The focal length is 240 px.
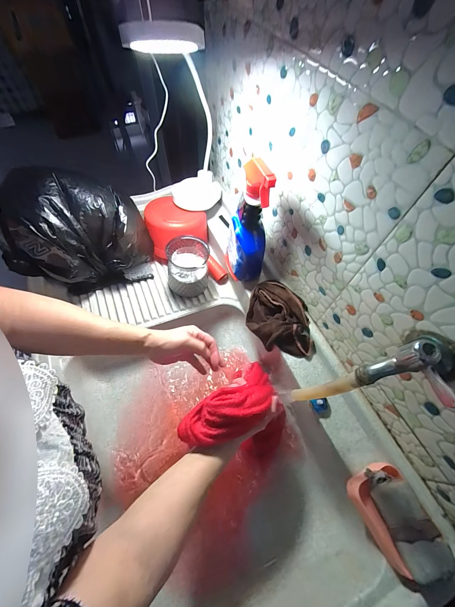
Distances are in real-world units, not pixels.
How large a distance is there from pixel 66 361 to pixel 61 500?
15.52 inches

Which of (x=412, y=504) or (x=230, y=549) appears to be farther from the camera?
(x=230, y=549)

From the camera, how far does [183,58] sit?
0.456 meters

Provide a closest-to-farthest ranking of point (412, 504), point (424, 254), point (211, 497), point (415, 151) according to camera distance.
point (415, 151) → point (424, 254) → point (412, 504) → point (211, 497)

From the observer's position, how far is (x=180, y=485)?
0.335m

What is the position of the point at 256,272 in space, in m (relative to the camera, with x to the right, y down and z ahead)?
(0.067, -0.073, 0.563)

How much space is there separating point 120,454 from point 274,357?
0.429 metres

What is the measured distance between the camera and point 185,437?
390 millimetres

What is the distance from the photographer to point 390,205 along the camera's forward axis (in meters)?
0.281

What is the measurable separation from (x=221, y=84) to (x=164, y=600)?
102.8 centimetres

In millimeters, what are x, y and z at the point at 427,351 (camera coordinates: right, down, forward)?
(202, 49, 245)

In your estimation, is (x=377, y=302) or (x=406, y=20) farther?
(x=377, y=302)

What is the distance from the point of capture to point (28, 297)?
349 mm

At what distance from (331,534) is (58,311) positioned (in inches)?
25.55

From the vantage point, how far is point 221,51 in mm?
511

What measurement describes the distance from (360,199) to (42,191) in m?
0.544

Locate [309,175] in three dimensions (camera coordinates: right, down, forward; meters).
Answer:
(0.130, -0.202, 0.383)

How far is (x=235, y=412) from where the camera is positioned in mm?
397

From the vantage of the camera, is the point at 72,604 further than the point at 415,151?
No

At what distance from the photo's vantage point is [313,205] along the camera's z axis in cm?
40.0

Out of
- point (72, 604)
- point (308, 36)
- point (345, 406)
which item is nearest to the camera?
point (72, 604)

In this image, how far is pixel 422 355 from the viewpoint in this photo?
24.6cm

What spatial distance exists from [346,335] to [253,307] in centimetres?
21.1
